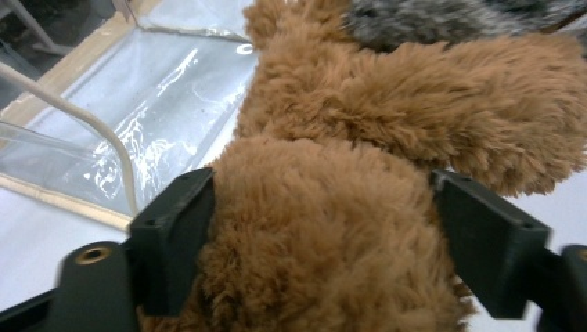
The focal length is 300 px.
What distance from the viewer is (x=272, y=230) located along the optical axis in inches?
3.33

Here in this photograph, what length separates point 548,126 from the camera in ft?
0.331

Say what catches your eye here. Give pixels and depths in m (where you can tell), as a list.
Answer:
- clear bag [159, 104]
- brown fur [326, 235]: 0.082 m

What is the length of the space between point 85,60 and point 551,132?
0.441 metres

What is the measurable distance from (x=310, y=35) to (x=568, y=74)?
0.106 meters

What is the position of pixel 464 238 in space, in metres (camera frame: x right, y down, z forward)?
(0.047, 0.020, 0.082)

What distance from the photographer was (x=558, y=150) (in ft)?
0.338

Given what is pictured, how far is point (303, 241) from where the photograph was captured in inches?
3.21

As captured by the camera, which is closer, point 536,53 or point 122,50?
point 536,53

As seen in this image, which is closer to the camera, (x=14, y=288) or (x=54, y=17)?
(x=14, y=288)

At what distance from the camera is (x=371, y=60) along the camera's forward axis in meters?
0.128

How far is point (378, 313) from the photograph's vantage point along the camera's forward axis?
74mm

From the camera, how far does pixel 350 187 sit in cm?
8.9

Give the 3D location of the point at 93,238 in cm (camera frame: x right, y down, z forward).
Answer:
(-15.1, 5.4, 22.4)

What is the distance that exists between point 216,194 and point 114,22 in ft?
1.276

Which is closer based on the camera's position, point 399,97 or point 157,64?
point 399,97

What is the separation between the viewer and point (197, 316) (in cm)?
7.9

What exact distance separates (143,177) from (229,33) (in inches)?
7.69
